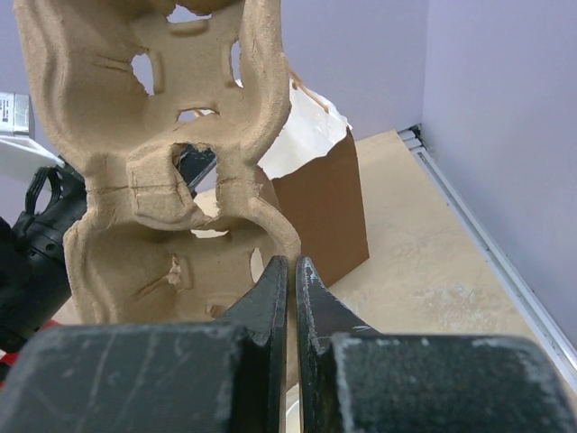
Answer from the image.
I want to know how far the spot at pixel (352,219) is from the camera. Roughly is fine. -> Around 19 in.
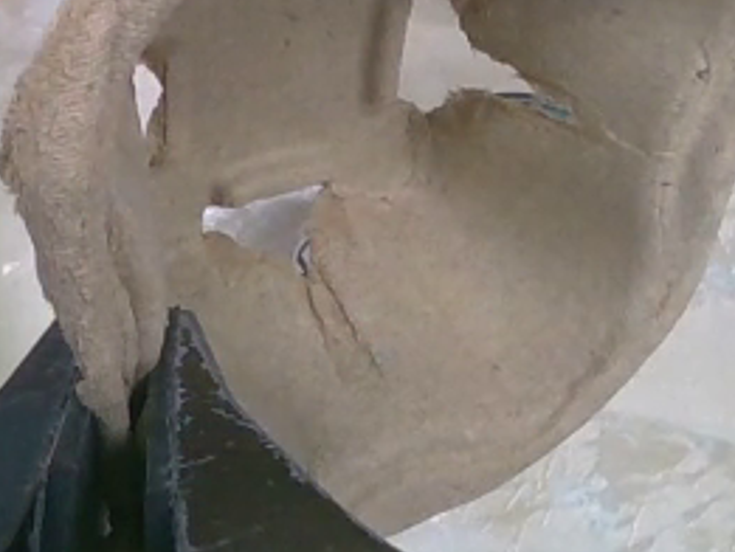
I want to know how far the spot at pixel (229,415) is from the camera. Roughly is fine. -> Around 4 in.
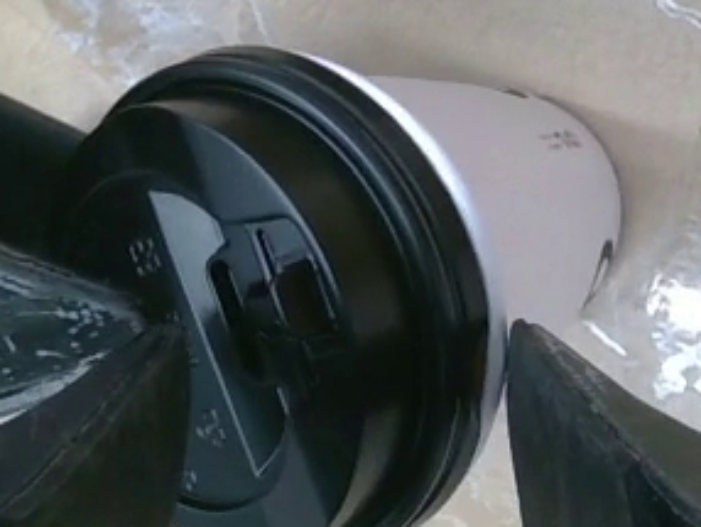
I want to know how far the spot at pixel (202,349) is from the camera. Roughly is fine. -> Around 6 in.
